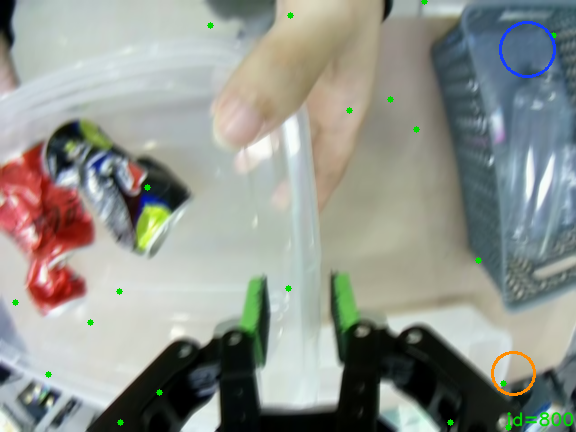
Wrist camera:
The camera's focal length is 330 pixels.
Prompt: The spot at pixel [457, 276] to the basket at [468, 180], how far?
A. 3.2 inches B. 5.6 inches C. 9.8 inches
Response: B

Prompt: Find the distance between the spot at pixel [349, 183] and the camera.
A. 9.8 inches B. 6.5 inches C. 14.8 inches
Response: C

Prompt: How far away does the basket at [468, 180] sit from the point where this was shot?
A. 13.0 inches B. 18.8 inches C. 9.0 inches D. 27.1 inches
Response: A

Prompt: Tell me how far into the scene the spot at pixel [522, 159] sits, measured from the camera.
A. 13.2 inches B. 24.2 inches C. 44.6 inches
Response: A

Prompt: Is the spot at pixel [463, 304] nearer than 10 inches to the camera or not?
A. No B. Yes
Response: A

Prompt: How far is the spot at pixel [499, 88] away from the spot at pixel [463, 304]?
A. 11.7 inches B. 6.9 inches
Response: A

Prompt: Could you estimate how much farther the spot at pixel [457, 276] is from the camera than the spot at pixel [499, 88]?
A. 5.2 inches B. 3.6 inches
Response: B

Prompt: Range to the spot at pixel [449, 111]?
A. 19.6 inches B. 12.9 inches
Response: B

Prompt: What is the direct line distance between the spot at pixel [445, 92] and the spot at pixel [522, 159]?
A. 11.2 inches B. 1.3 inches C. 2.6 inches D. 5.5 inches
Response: D

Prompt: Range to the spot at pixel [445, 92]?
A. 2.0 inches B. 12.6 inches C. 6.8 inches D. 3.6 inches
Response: B

